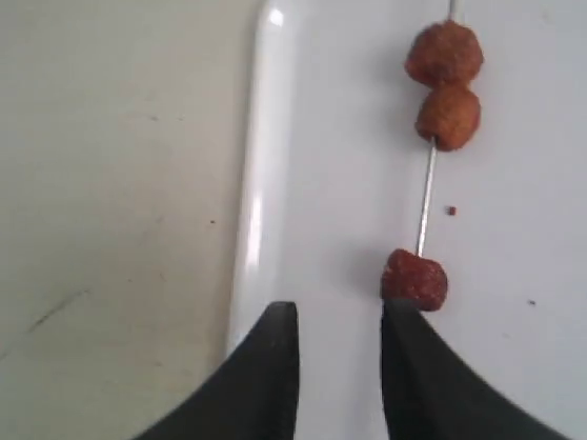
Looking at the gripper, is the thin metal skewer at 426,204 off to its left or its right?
right
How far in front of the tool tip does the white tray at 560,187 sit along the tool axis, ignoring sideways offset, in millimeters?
about 68 mm
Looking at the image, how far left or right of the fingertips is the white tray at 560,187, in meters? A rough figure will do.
right: 0.08 m
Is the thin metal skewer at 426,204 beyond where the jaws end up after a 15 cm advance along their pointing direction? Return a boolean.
false
